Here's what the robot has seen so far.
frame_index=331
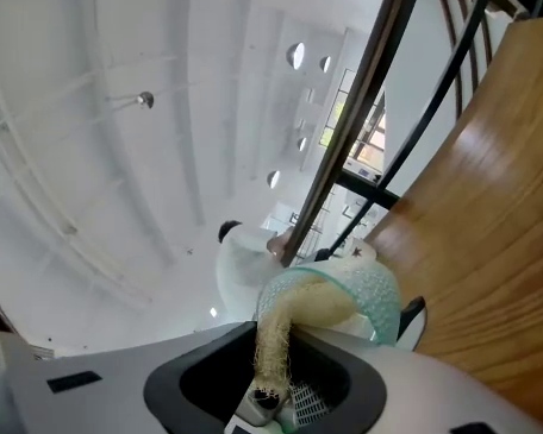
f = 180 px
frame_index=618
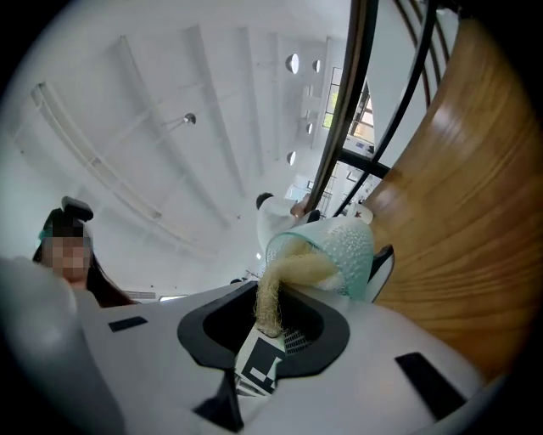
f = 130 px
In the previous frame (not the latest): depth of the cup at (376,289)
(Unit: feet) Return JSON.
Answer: {"value_ft": 0.3}
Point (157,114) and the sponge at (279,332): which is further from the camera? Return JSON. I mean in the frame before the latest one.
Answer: {"value": "point (157,114)"}
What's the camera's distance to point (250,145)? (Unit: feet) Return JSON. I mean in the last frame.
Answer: {"value_ft": 11.9}
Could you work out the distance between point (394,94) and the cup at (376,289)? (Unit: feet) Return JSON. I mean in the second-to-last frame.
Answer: {"value_ft": 6.3}
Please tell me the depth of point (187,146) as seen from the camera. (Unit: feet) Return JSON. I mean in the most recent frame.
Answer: {"value_ft": 7.1}
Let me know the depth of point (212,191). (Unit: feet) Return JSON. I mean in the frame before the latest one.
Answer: {"value_ft": 14.2}
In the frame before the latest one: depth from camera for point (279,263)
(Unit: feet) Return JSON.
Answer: {"value_ft": 3.4}
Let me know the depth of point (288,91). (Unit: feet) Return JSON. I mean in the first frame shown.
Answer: {"value_ft": 14.3}
